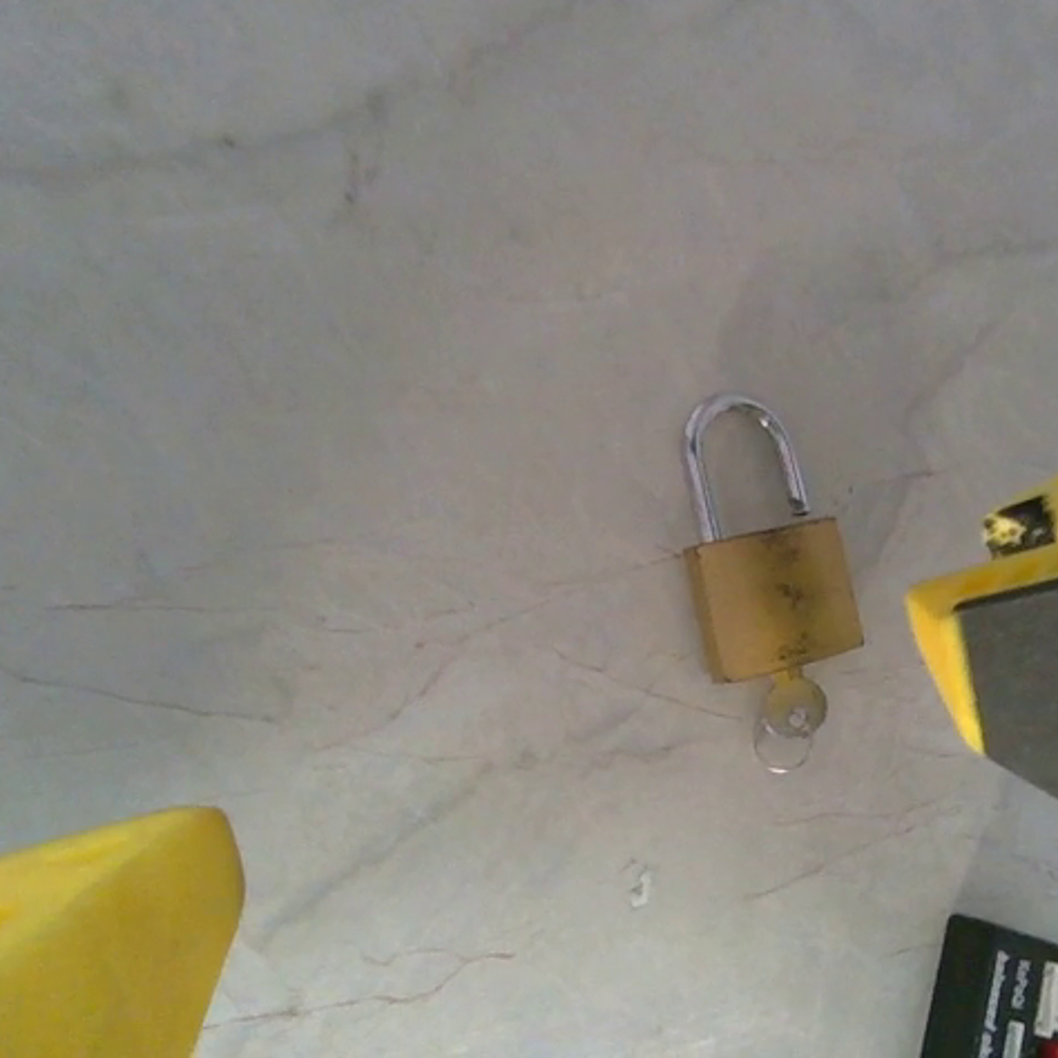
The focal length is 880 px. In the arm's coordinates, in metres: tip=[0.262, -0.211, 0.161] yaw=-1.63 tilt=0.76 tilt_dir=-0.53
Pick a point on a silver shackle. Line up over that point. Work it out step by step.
Silver shackle: at (728, 400)
Going straight down, the gripper lands at: (433, 772)
Error right in the image ≈ 0.084 m
Error up in the image ≈ 0.107 m
Image right, in the arm's axes = (cos(yaw), sin(yaw)) = (cos(-1.63), sin(-1.63)) = (-0.059, -0.998)
Image up, in the arm's axes = (-sin(yaw), cos(yaw)) = (0.998, -0.059)
Move = error right × image right + error up × image up = 0.084 × (-0.059, -0.998) + 0.107 × (0.998, -0.059) = (0.102, -0.090) m
Goal = tip + move = (0.262, -0.211) + (0.102, -0.090) = (0.364, -0.301) m
Length of the move = √(0.102² + (-0.090)²) = 0.136 m
Lined up already (within 0.02 m)? 0.136 ≥ 0.02, so no
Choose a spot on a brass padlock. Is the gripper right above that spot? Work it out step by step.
Brass padlock: at (773, 594)
Going straight down, the gripper lands at: (433, 772)
Error right in the image ≈ 0.087 m
Error up in the image ≈ 0.046 m
Image right, in the arm's axes = (cos(yaw), sin(yaw)) = (cos(-1.63), sin(-1.63)) = (-0.059, -0.998)
Image up, in the arm's axes = (-sin(yaw), cos(yaw)) = (0.998, -0.059)
Move = error right × image right + error up × image up = 0.087 × (-0.059, -0.998) + 0.046 × (0.998, -0.059) = (0.041, -0.090) m
Goal = tip + move = (0.262, -0.211) + (0.041, -0.090) = (0.303, -0.301) m
Length of the move = √(0.041² + (-0.090)²) = 0.099 m
Lined up (within 0.02 m)? 0.099 ≥ 0.02, so no
